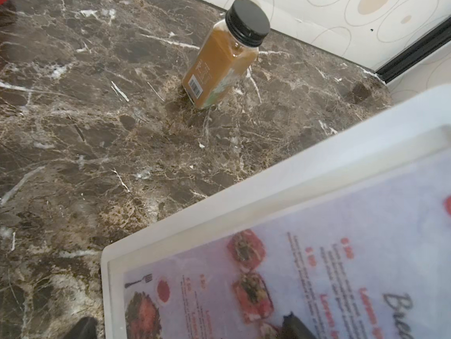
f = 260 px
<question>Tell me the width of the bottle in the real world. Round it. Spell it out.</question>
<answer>five centimetres</answer>
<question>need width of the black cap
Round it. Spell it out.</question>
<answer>four centimetres</answer>
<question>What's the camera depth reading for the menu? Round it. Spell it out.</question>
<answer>seven centimetres</answer>
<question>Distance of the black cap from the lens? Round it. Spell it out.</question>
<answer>twenty-four centimetres</answer>
